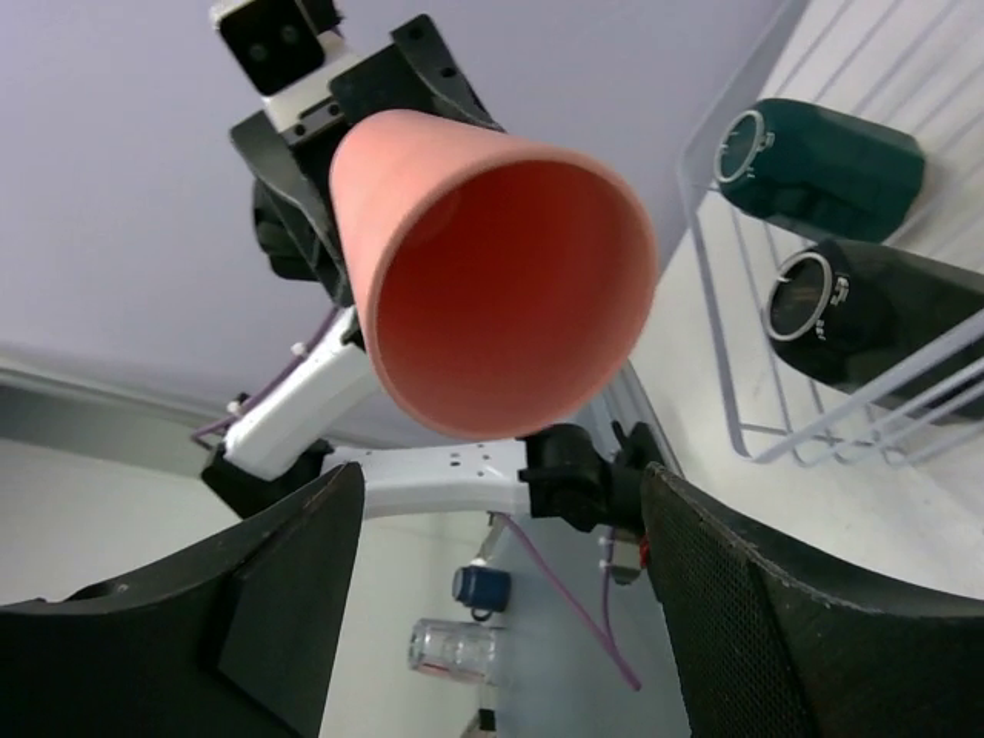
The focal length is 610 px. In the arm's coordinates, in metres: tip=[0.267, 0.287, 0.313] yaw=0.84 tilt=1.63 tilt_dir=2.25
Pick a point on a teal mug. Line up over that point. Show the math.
Teal mug: pixel (831, 169)
Going straight down, the gripper lands: right of the image
Offset right in the image ≈ 0.047 m, ignoring height (the point only appears left of the landing spot because of the viewpoint)
Offset up in the image ≈ 0.261 m
Image right, in the arm's axes = (cos(yaw), sin(yaw)) = (cos(0.84), sin(0.84)) = (0.667, 0.745)
Image up, in the arm's axes = (-sin(yaw), cos(yaw)) = (-0.745, 0.667)
Move = offset right * image right + offset up * image up = 0.047 * (0.667, 0.745) + 0.261 * (-0.745, 0.667) = (-0.163, 0.209) m
Goal = tip + move = (0.267, 0.287) + (-0.163, 0.209) = (0.104, 0.496) m
Length of the move = sqrt((-0.163)^2 + 0.209^2) = 0.265 m
Lined up before moving (within 0.02 m)? 0.265 >= 0.02, so no
